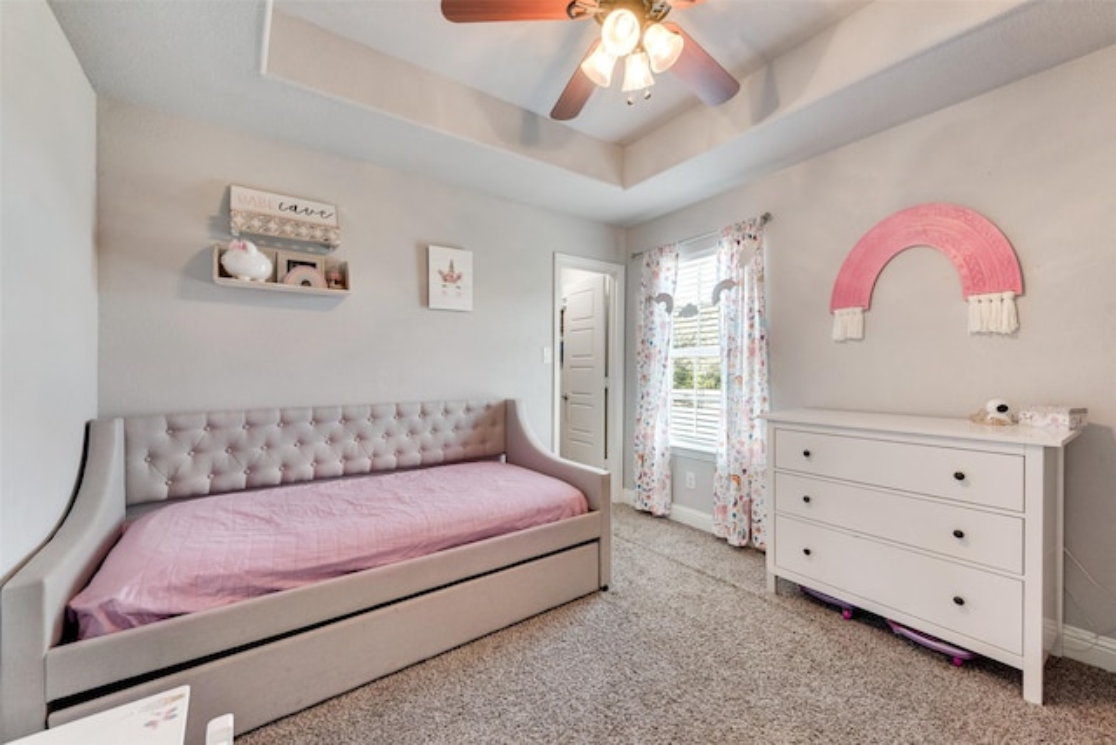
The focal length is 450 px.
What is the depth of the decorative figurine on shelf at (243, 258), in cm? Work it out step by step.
Endpoints: (220, 263), (272, 263)
Real size: about 25.8 cm
Apparent size = 272 - 220 = 52 px
Depth = focal length * real size / apparent size = 450 * 25.8 / 52 = 223.3 cm
